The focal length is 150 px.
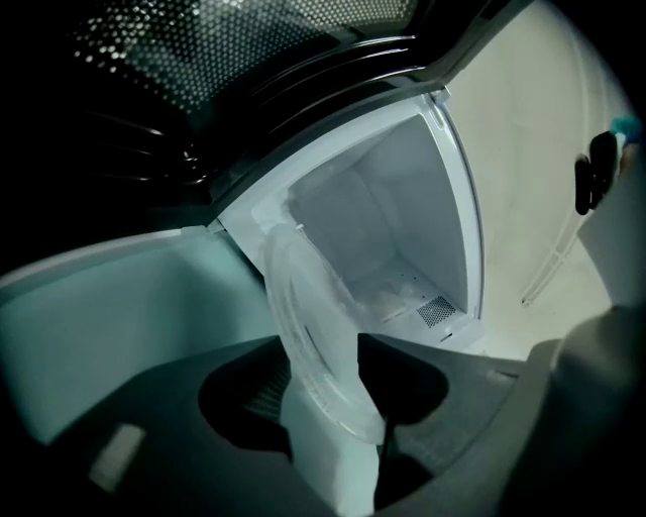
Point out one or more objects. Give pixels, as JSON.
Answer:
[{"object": "plate", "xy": [308, 324]}]

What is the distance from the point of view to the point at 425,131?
0.099m

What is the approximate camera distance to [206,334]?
73 mm

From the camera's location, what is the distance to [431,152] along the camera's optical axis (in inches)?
4.36

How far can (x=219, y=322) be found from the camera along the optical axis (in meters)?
0.088

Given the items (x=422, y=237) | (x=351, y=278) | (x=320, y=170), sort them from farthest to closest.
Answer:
1. (x=351, y=278)
2. (x=320, y=170)
3. (x=422, y=237)

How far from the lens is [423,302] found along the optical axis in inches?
9.92

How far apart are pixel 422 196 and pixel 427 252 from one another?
119 mm

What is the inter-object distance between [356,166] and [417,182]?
19.2cm

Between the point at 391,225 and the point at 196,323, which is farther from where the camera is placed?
the point at 391,225

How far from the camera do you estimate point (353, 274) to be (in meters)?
0.433

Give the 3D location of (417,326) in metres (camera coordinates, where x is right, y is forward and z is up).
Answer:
(0.158, 0.225, -0.115)

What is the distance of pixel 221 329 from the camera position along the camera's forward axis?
0.086 m

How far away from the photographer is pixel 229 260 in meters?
0.131

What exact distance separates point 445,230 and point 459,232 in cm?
2.8

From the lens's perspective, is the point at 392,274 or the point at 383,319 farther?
the point at 392,274

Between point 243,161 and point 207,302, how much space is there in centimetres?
9.2

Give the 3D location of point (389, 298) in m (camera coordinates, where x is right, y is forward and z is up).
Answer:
(0.138, 0.309, -0.084)
